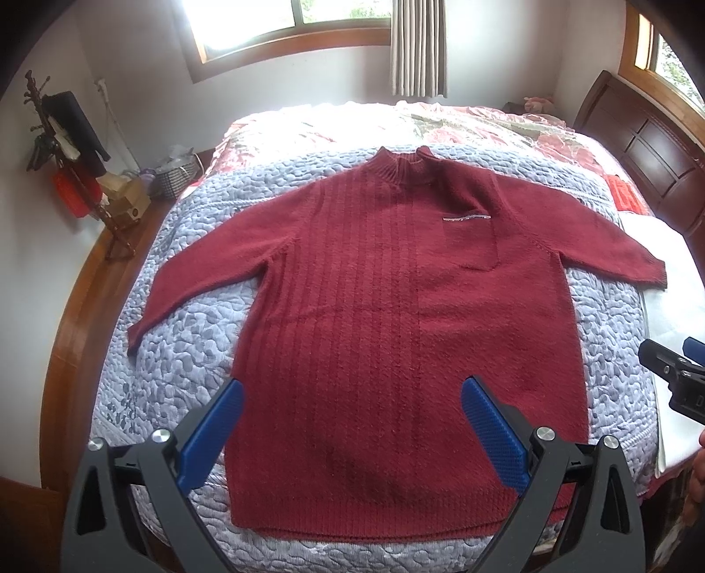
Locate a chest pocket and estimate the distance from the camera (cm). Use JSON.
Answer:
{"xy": [469, 243], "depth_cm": 38.4}

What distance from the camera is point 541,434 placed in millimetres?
63

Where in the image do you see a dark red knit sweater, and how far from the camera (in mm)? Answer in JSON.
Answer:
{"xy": [396, 318], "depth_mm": 335}

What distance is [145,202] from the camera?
175.3 centimetres

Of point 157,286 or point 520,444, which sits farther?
point 157,286

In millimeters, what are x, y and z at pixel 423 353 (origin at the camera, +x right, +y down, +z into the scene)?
(83, 62, 307)

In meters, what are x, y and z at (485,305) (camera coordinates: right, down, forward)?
(0.178, 0.006, 0.331)

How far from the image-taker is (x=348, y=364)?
1.004 ft

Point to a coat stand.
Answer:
(37, 100)

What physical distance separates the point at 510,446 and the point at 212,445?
0.336 feet

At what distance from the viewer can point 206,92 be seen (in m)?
1.326

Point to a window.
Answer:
[287,26]

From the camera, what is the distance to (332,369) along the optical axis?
306mm

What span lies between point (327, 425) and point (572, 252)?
0.461 m

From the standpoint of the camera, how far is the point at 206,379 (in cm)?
30.5

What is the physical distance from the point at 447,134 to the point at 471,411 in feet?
3.846

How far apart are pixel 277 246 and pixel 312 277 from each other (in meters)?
0.084

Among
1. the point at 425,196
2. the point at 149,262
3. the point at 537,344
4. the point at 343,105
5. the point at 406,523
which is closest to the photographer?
the point at 406,523

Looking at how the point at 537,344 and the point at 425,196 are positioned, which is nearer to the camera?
the point at 537,344

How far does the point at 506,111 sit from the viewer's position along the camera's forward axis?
52.97 inches

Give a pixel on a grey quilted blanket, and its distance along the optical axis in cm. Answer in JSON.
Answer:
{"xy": [185, 352], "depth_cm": 32.0}

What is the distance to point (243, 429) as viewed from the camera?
0.281 m
